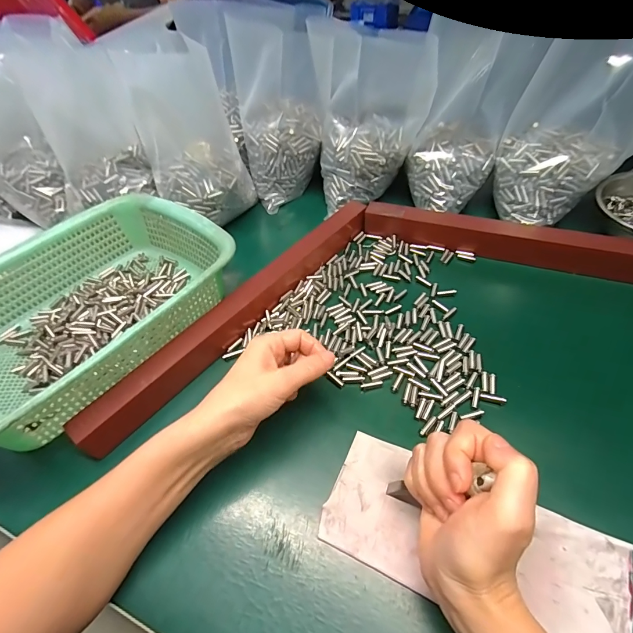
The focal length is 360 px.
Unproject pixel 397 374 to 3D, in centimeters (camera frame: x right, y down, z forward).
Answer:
(7.7, 5.6, 34.4)

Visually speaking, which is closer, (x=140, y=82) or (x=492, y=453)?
(x=492, y=453)

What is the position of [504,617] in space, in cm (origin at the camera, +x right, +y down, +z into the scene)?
(9.2, 14.8, 17.8)

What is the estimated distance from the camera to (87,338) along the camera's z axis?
14.72 inches

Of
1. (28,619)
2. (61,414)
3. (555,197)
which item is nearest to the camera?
(28,619)

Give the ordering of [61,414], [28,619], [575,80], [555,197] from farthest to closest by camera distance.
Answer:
[555,197] → [575,80] → [61,414] → [28,619]

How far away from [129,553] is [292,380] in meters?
0.160

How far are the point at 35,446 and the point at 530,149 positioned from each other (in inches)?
23.15

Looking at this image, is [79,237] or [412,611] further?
[79,237]

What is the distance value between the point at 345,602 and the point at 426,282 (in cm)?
30.9

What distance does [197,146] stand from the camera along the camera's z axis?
50.3cm

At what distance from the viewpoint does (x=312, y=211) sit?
568 millimetres

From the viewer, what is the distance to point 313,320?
397mm

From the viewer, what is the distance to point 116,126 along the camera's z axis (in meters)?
0.495

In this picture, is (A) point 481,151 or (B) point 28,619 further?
(A) point 481,151

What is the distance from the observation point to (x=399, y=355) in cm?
35.8

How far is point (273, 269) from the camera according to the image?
40.5cm

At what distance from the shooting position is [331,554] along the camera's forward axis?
0.259m

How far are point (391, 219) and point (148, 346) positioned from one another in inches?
12.72

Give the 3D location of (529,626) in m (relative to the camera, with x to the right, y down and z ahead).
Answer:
(0.105, 0.153, 0.179)

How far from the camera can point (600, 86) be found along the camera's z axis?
0.360 m

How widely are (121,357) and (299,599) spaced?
9.45 inches

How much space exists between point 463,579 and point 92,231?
0.500 metres
